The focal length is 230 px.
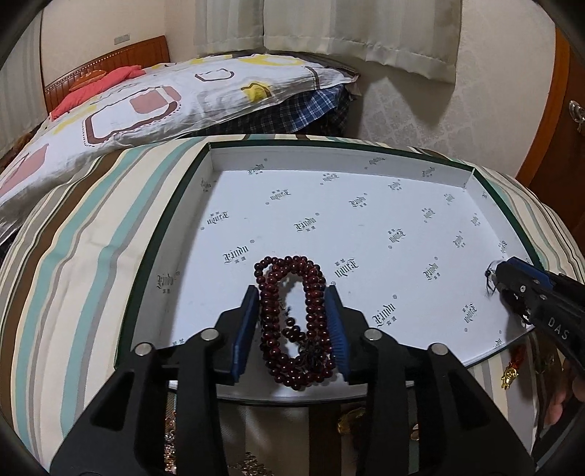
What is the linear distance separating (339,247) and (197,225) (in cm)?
11.5

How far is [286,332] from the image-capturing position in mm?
117

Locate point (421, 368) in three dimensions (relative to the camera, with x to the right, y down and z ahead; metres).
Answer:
(0.047, 0.048, 0.061)

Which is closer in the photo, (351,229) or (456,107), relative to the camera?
(351,229)

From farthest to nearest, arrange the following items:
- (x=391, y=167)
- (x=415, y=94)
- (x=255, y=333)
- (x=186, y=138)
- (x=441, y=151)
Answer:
(x=441, y=151) > (x=415, y=94) > (x=186, y=138) > (x=391, y=167) > (x=255, y=333)

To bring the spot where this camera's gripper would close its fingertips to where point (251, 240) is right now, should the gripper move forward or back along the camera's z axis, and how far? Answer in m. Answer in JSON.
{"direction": "forward", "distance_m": 0.035}

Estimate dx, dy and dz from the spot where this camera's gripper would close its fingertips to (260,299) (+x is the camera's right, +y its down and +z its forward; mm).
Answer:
(-18, 1, -8)

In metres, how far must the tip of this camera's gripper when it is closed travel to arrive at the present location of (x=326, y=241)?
0.056

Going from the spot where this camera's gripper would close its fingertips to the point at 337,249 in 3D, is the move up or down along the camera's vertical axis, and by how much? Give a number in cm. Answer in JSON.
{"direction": "up", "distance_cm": 2.5}

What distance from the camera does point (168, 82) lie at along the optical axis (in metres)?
0.477

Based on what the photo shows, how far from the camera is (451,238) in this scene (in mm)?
177

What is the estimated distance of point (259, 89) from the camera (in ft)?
1.695

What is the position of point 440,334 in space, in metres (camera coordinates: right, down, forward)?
(0.100, 0.067, 0.118)

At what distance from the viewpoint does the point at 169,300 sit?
127 millimetres

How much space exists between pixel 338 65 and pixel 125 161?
843 mm

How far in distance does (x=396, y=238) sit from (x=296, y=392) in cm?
13.9

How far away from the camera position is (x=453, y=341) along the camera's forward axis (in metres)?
0.113

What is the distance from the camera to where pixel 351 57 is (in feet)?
2.177

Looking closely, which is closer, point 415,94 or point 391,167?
point 391,167

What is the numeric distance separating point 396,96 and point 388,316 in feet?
2.788

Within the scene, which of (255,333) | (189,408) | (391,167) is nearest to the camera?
(189,408)

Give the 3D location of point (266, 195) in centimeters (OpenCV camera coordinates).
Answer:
(-2.4, -3.7, 20.2)

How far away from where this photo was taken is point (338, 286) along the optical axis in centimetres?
14.4

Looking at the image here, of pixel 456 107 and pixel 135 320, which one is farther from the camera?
pixel 456 107

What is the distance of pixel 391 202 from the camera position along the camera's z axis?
0.670ft

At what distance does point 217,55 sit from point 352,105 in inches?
33.91

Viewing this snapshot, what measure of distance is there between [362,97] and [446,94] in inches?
13.81
